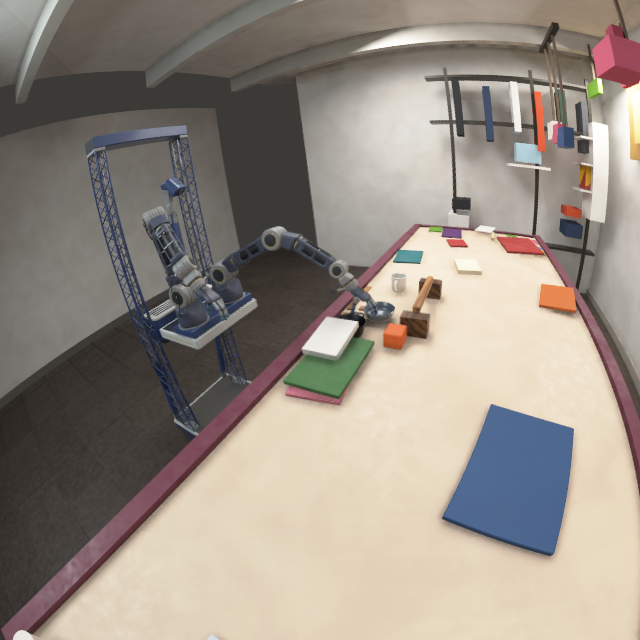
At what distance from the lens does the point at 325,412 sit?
929mm

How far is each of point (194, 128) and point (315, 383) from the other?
588.0 cm

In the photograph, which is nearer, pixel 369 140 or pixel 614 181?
pixel 614 181

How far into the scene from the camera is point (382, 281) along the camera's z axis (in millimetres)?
1810

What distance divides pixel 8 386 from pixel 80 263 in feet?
7.016

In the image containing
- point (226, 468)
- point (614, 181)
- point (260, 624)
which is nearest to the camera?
point (260, 624)

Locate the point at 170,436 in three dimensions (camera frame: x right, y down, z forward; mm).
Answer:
(-1116, 870, 1942)

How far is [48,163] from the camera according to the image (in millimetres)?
2564

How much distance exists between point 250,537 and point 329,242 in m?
4.503

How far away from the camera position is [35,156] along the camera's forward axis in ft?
7.700

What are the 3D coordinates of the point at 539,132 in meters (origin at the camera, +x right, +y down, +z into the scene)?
(2.367, -2.022, 2.183)

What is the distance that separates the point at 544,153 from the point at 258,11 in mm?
3435

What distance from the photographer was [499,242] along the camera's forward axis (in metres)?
2.370

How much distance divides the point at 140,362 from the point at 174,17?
3.395m

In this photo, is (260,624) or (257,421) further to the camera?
(257,421)

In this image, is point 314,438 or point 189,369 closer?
point 314,438

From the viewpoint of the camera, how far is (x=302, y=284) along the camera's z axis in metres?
4.239

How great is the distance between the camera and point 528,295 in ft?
4.705

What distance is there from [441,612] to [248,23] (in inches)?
127.96

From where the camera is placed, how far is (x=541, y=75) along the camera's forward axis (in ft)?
6.679

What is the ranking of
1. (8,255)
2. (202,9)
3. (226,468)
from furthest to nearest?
(8,255) > (202,9) > (226,468)

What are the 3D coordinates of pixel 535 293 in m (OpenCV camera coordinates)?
(1.261, -0.155, 1.445)

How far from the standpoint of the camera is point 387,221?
13.385 ft
